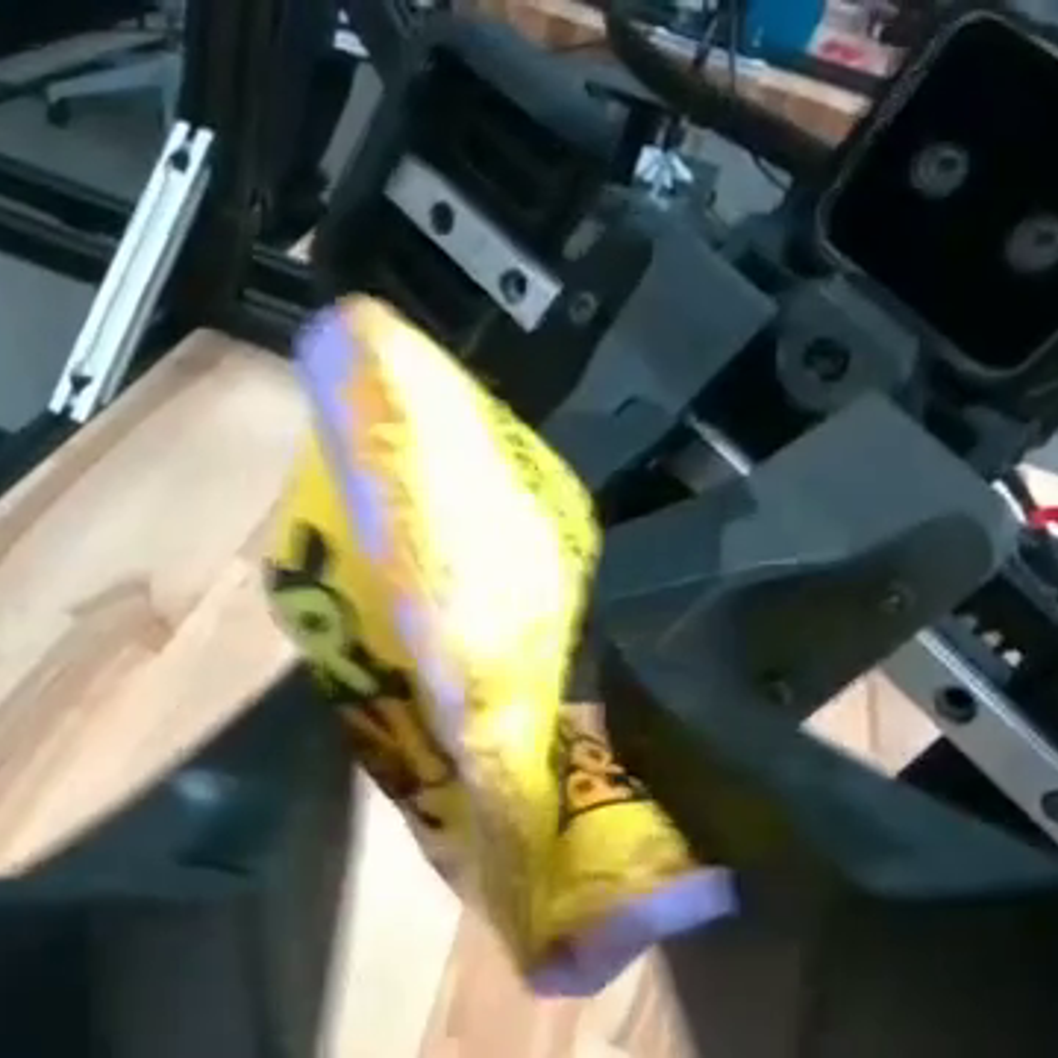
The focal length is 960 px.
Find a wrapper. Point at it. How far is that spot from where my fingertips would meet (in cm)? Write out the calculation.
Where the fingertips would meet: at (504, 685), depth ~ 10.9 cm
Wrapper: at (439, 533), depth ~ 8.2 cm
Forward = object depth - fingertip depth = 8.2 - 10.9 = -2.7 cm
Right of the fingertips ~ -0.8 cm
Down from the fingertips ~ -1.8 cm
Straight-line distance = sqrt(forward**2 + right**2 + down**2) = sqrt((-2.7)**2 + (-0.8)**2 + (-1.8)**2) = 3.3 cm
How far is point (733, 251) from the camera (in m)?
0.16
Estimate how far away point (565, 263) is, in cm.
16.4
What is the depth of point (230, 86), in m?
0.44
